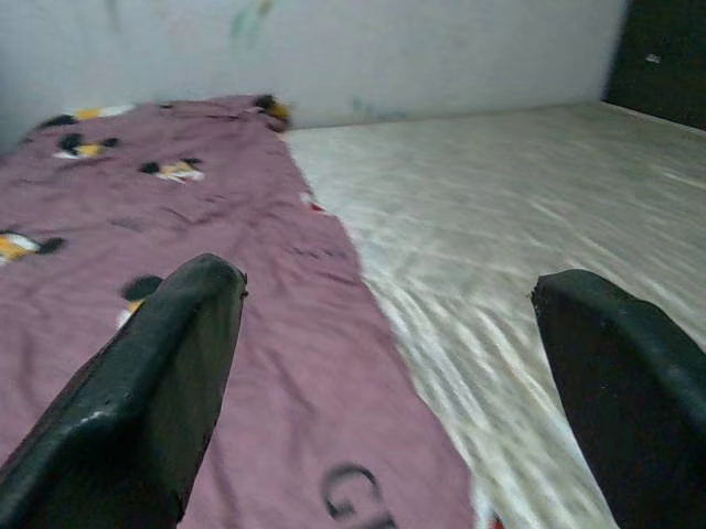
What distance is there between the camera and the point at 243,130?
112.3 centimetres

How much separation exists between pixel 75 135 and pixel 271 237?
640 mm

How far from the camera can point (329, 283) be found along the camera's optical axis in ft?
1.97

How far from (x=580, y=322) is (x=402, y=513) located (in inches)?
12.05

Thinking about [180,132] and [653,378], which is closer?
[653,378]

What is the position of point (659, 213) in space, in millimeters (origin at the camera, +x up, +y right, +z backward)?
(91, 549, -815)

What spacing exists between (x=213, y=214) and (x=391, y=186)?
35.3cm

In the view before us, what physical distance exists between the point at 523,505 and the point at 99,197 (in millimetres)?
816

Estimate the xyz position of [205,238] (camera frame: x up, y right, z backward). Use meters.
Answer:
(0.039, -0.229, -0.707)

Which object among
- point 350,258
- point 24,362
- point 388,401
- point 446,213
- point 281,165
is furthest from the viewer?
point 281,165

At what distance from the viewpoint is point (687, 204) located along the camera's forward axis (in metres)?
0.85

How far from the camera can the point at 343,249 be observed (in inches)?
27.00

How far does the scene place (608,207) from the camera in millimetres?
833

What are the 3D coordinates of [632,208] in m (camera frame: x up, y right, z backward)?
(0.100, 0.510, -0.828)

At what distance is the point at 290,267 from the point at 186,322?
56.4cm

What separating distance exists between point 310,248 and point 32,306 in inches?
14.36

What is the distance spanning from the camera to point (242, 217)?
761 mm

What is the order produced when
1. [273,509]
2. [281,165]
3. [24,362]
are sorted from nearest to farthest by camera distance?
[273,509] < [24,362] < [281,165]

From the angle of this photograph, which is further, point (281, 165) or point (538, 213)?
point (281, 165)

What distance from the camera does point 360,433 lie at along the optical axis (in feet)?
1.29

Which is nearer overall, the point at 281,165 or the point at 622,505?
the point at 622,505

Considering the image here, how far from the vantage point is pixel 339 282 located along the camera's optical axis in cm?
60.3

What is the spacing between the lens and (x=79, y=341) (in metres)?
0.52
